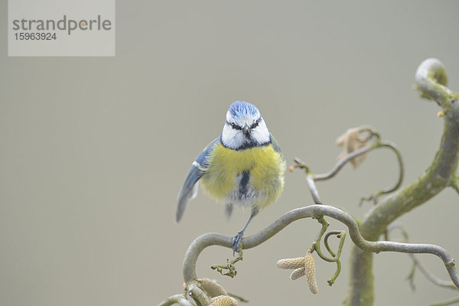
Looking at the blue tit, how wide is it in mm? A rough figure will do. Just the number.

60

distance from the blue tit at pixel column 238, row 167 to the twisted branch at pixel column 316, row 214 in mm? A rough figure will do. Just the number.

128

Work out how far the twisted branch at pixel column 316, row 214 is from the camera's viewpoint. (in mm) A rough figure will do. Just the number.

393

The blue tit is how far from the camera in mm? A rough figure will do. Just the number.

513

